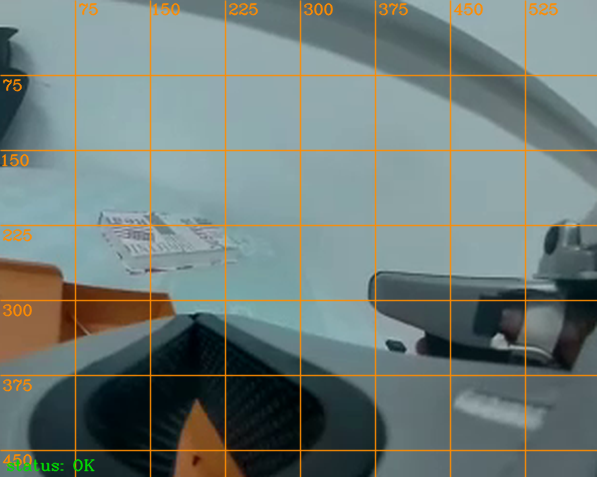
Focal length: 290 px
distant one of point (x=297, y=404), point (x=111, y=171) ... point (x=111, y=171)
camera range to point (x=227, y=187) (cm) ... 91.4
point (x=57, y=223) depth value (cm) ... 41.2
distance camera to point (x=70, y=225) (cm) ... 42.9
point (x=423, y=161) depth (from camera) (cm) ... 104.0
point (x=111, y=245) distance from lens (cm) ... 44.0
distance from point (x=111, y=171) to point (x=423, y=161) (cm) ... 107.3
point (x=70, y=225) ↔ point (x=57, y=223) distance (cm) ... 2.7
